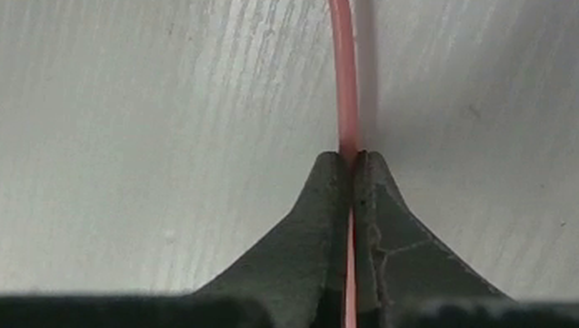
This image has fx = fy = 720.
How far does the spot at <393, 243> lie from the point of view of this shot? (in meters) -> Looks like 0.095m.
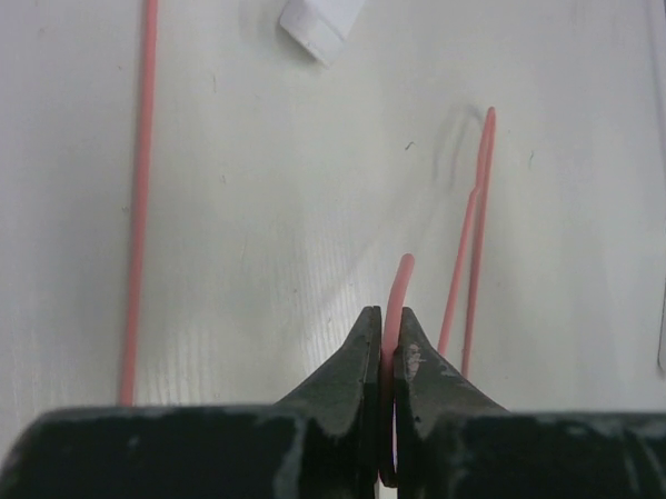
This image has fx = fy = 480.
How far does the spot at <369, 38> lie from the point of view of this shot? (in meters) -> Looks like 0.284m.
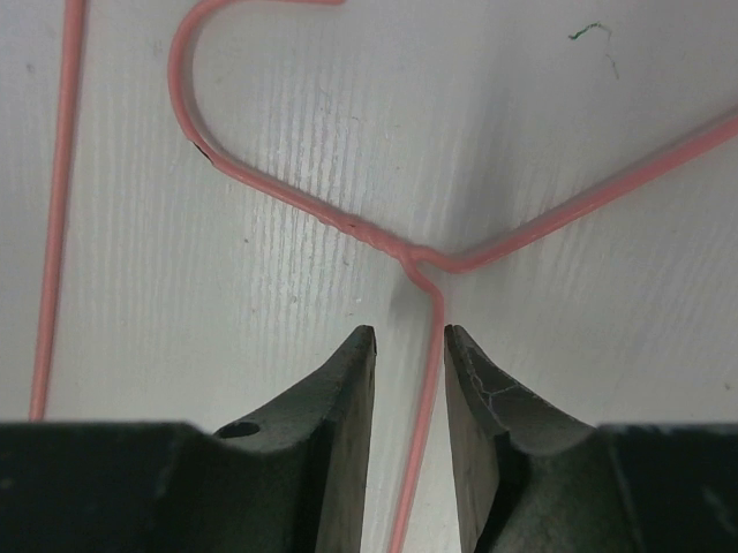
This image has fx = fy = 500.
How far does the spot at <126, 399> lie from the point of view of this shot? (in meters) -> Looks like 0.199m.
